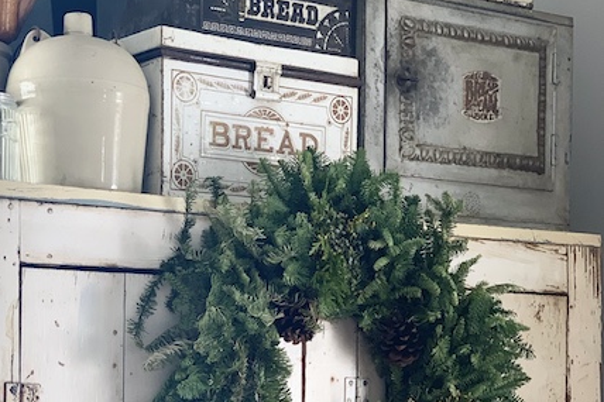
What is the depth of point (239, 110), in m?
1.704
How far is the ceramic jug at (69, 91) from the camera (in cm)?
156.4
